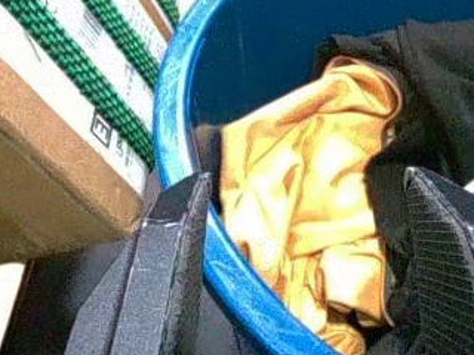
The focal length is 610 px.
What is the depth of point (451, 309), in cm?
8.5
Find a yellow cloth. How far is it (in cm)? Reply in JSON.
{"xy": [296, 210], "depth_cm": 31.8}
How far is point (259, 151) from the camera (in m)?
0.326
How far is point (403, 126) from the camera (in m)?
0.324
